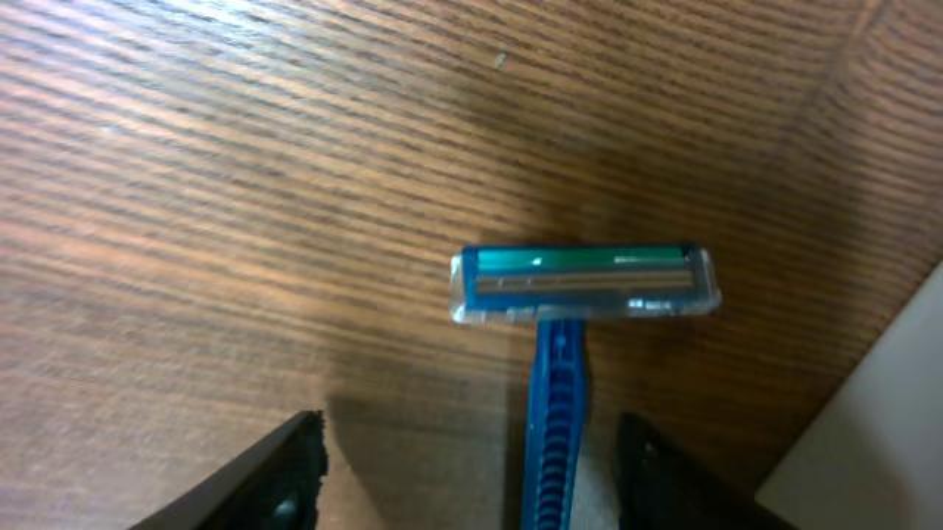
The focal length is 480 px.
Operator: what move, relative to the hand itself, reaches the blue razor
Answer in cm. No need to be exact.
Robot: 1 cm right, 4 cm up and 0 cm back
